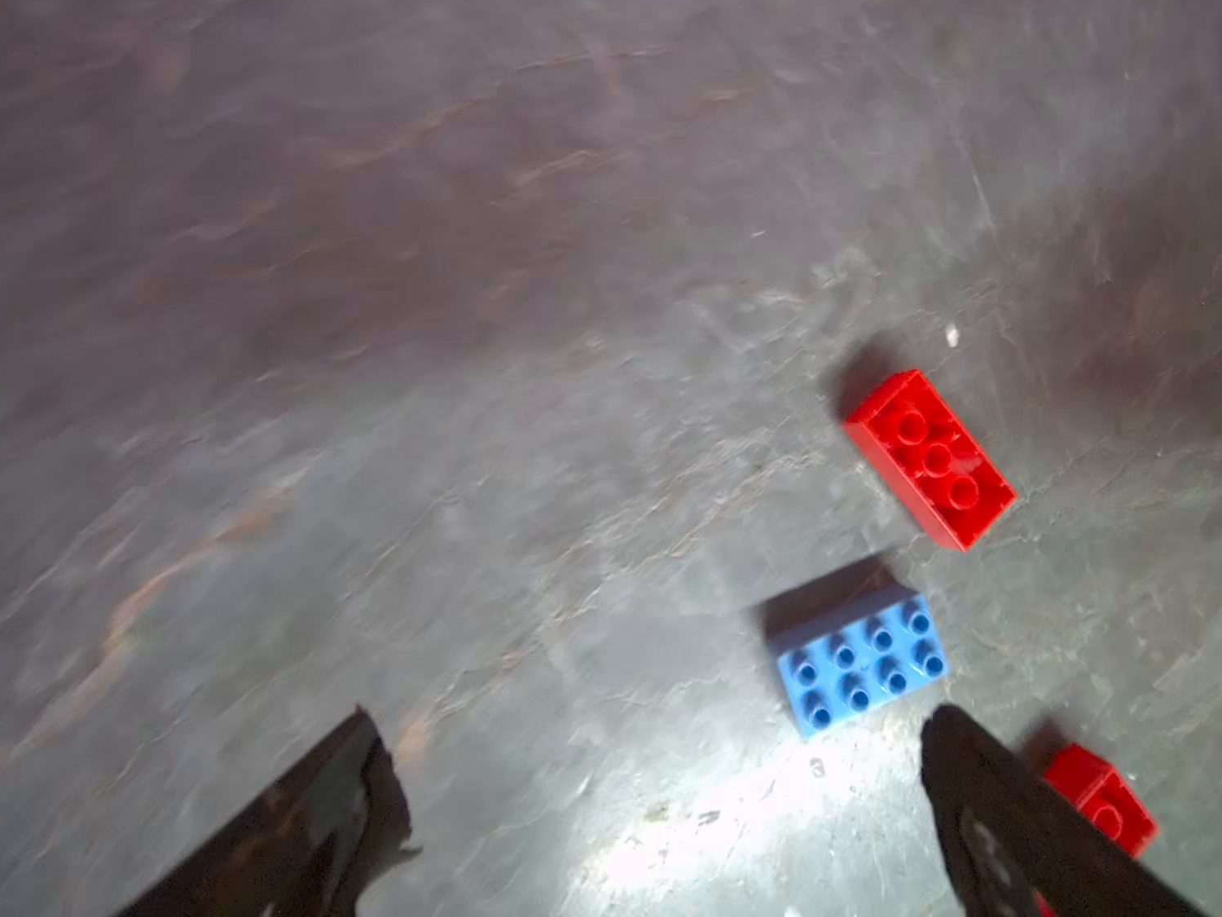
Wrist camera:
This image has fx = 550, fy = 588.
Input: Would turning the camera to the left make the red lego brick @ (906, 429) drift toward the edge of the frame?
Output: Yes
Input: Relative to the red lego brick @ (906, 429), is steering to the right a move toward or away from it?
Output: Toward
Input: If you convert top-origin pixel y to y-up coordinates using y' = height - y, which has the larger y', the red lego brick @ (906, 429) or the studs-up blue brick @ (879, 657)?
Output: The red lego brick
